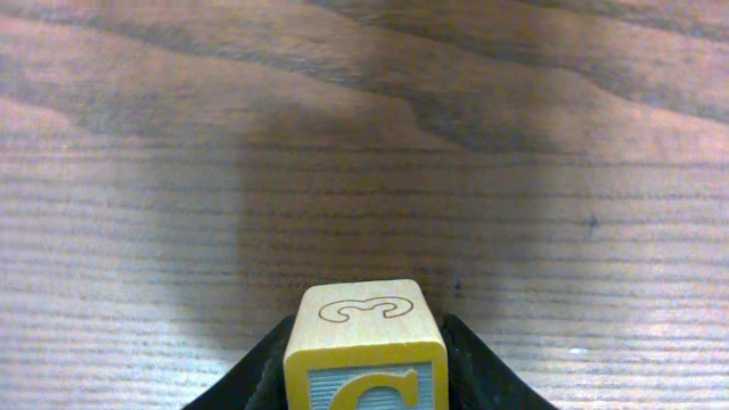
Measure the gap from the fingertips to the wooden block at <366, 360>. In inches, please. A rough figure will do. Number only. 1
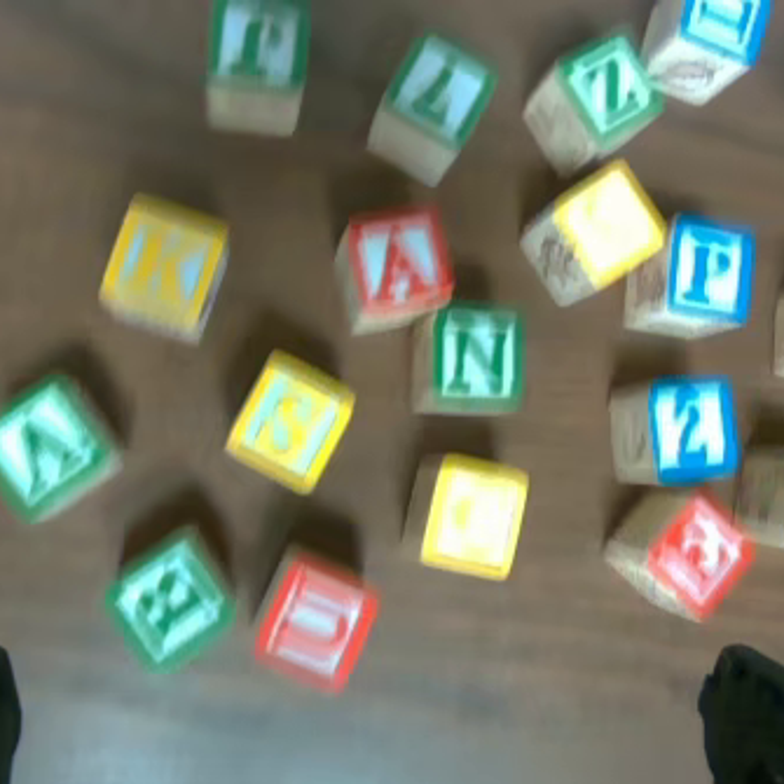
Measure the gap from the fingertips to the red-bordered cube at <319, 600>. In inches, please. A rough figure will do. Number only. 5
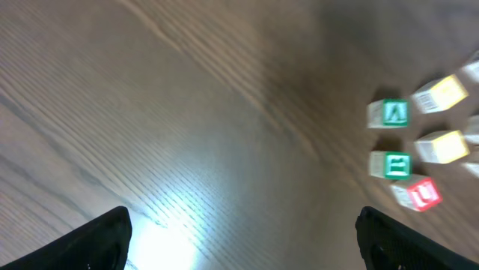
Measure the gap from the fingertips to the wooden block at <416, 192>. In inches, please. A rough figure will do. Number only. 11
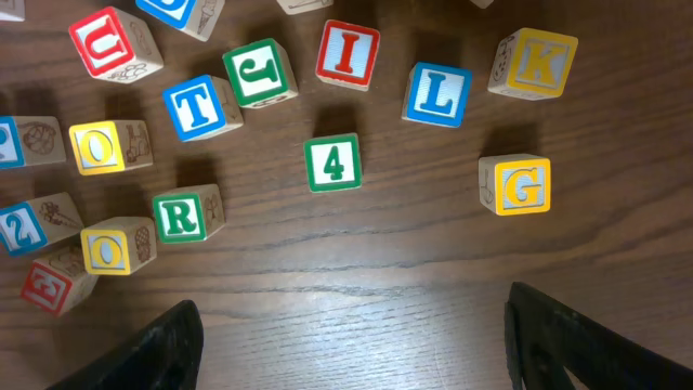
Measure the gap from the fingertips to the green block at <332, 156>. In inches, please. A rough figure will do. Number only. 5
